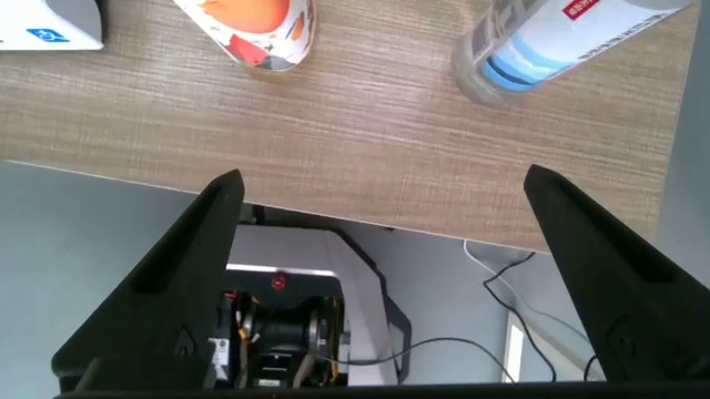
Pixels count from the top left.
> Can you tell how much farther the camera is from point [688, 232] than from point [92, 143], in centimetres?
roughly 66.0 centimeters
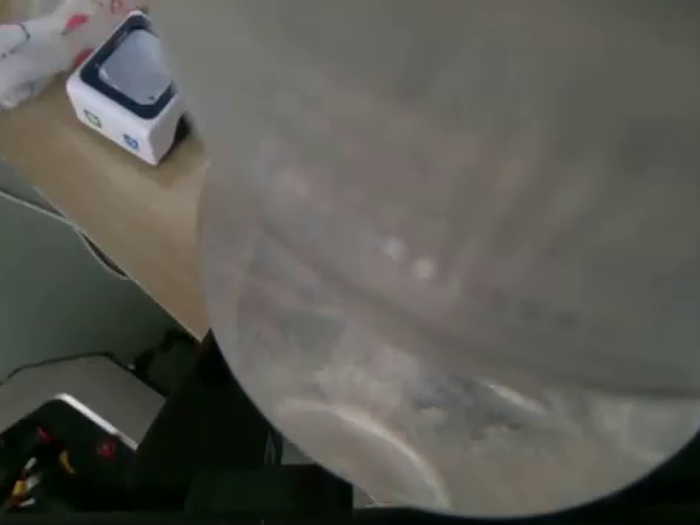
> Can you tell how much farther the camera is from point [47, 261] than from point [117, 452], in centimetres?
roughly 16.9 centimeters
